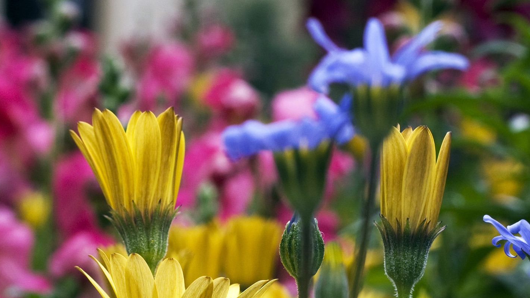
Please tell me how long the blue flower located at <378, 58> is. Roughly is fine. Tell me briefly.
Somewhere around 30 mm.
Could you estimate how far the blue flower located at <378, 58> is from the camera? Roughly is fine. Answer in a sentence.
The depth is 233 mm.
